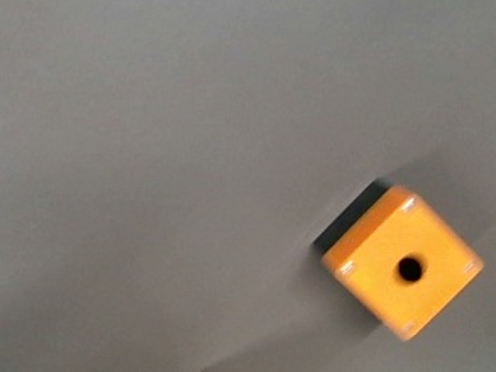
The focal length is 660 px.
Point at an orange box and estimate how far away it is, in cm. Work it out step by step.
Location: (390, 251)
Opposite edges: (348, 208), (445, 305)
Span in pixels = √((445 - 348)² + (305 - 208)²) = 137 px
Real span ≈ 9.8 cm
Depth = focal length × real span / span in pixels = 660 × 9.8 / 137 = 47.2 cm
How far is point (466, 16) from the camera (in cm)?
47.4
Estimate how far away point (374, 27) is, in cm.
46.9
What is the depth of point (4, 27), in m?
0.440
